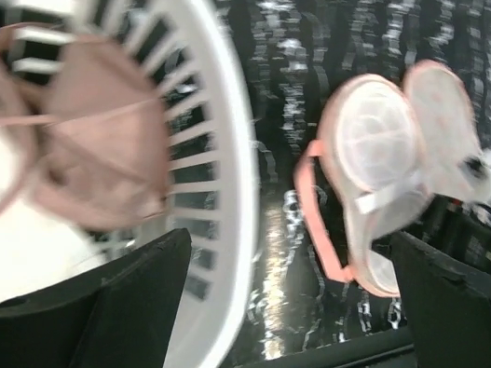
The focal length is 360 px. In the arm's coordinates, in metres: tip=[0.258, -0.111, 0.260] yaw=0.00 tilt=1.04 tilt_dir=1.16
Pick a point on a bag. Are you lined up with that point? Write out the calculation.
Bag: at (93, 143)
Spot straight below the gripper: (164, 215)
Error right in the image ≈ -0.062 m
Error up in the image ≈ 0.051 m
Image right, in the arm's axes = (cos(yaw), sin(yaw)) = (cos(0.00), sin(0.00)) = (1.000, 0.000)
Image up, in the arm's axes = (-sin(yaw), cos(yaw)) = (0.000, 1.000)
Move = error right · image right + error up · image up = -0.062 · (1.000, 0.000) + 0.051 · (0.000, 1.000) = (-0.062, 0.051) m
Goal = tip + move = (0.258, -0.111) + (-0.062, 0.051) = (0.196, -0.060) m
Length of the move = √((-0.062)² + 0.051²) = 0.080 m
Lined up (within 0.02 m)? 0.080 ≥ 0.02, so no
